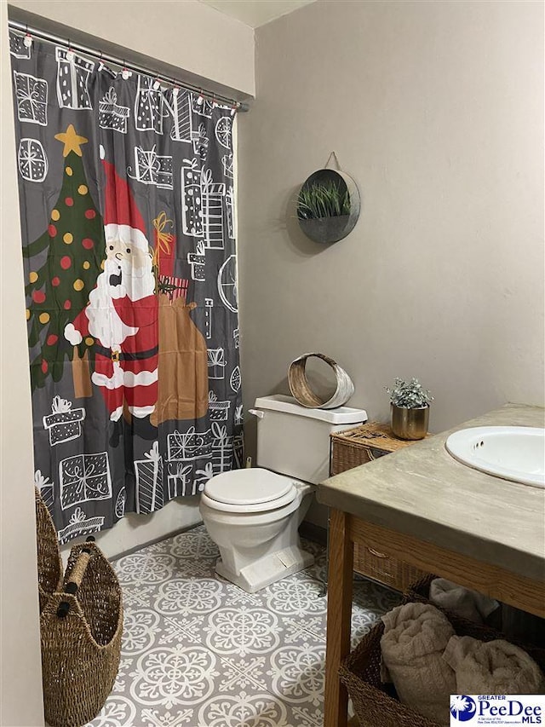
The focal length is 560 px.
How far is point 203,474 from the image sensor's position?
111 inches

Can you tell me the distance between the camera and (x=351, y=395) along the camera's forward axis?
2.51m

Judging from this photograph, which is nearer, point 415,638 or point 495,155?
point 415,638

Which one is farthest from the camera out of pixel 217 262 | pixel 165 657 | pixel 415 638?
pixel 217 262

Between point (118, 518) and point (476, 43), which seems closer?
point (476, 43)

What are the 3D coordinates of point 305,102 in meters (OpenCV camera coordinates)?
(0.15, -1.21, 2.62)

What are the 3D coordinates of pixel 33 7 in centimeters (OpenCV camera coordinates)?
(-86, -128, 202)

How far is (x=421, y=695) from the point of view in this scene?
1.32m

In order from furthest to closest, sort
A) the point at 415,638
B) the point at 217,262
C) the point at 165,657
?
the point at 217,262
the point at 165,657
the point at 415,638

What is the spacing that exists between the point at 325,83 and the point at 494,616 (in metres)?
2.22

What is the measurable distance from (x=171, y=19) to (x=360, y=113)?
92 centimetres

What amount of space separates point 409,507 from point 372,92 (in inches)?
74.7

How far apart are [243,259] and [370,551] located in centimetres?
162

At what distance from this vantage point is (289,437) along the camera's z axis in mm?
2549

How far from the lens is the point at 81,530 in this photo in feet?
7.70

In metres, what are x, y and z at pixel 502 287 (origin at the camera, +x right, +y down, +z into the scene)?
(0.83, -0.27, 2.04)

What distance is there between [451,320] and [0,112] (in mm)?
1647

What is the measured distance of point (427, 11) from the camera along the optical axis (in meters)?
2.16

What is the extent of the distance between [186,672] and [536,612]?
1.28 metres

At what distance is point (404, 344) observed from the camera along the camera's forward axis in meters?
2.35

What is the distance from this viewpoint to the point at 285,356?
2.85m

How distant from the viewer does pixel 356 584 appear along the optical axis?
239 centimetres
